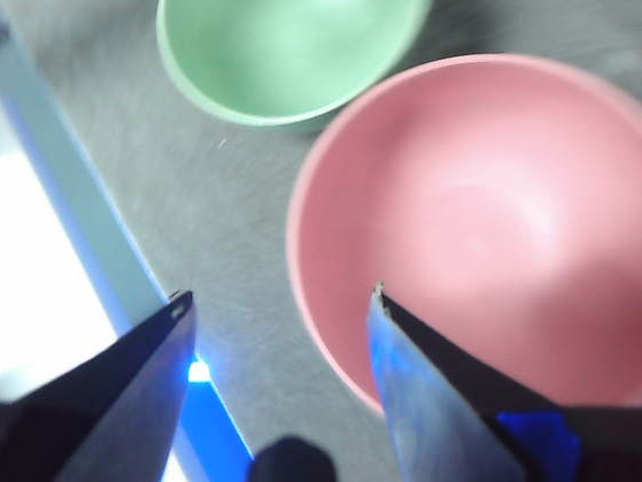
Query: Relative to the red bowl near <474, 185>, is steering to the right a move away from or toward it?
[A] toward
[B] away from
Result: A
Query: Which half of the photo, left or right, would you crop off to keep the part of the red bowl near <474, 185>?
[A] left
[B] right
Result: A
